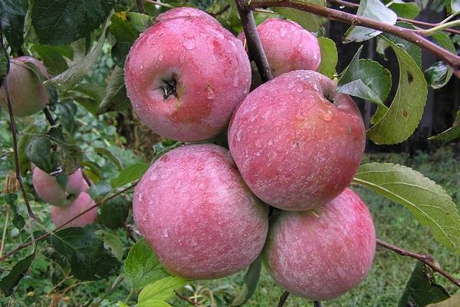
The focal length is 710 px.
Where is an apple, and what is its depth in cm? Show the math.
Pixel: (297, 140)
Opposite edges: (290, 209), (305, 70)
Apparent size = √((305 − 290)² + (209 − 70)²) = 140 px
Physical size ≈ 7.5 cm
Distance from the camera = focal length × physical size ÷ apparent size = 710 × 7.5 ÷ 140 = 38.0 cm
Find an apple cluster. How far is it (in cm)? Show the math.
Pixel: (256, 162)
Opposite edges: (166, 12), (332, 298)
Apparent size = √((332 − 166)² + (298 − 12)²) = 331 px
Physical size ≈ 18.8 cm
Distance from the camera = focal length × physical size ÷ apparent size = 710 × 18.8 ÷ 331 = 40.3 cm
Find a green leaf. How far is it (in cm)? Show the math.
Pixel: (402, 103)
Opposite edges: (390, 143), (414, 61)
Apparent size = √((414 − 390)² + (143 − 61)²) = 85 px
Physical size ≈ 4.9 cm
Distance from the camera = focal length × physical size ÷ apparent size = 710 × 4.9 ÷ 85 = 40.9 cm
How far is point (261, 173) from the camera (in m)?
0.386
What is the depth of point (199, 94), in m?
0.397
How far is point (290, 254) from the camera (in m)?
0.418
